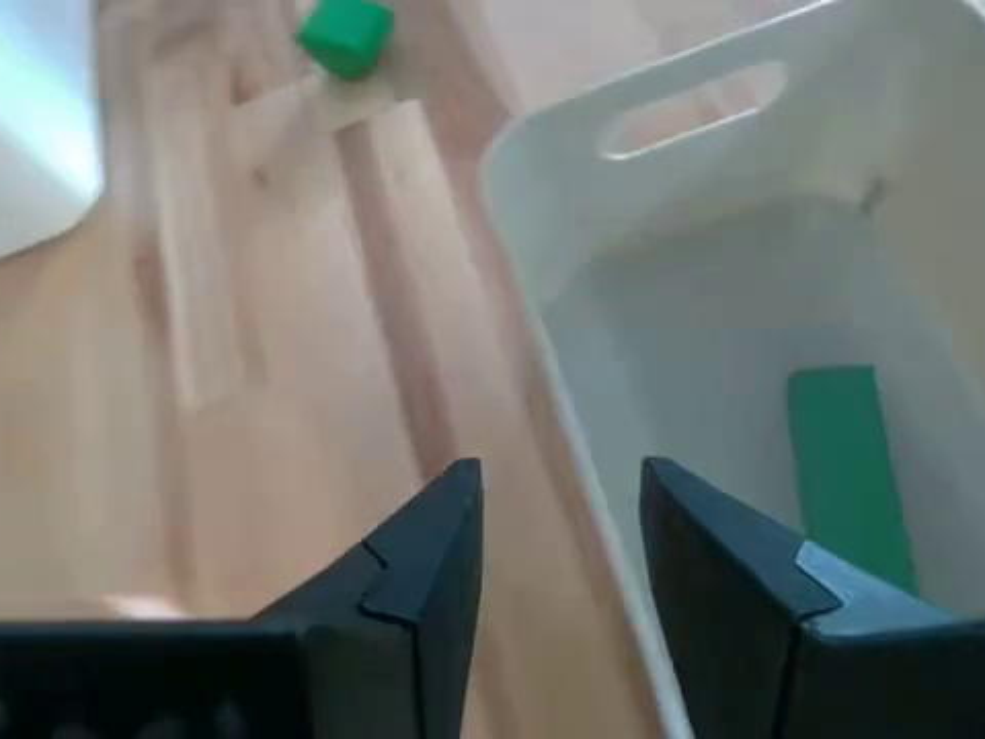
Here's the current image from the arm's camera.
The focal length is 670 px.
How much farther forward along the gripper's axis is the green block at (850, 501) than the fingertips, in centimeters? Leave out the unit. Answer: 7.6
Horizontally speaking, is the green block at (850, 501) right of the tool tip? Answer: Yes.
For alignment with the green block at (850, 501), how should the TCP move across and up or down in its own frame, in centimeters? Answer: right: 9.1, then down: 5.0
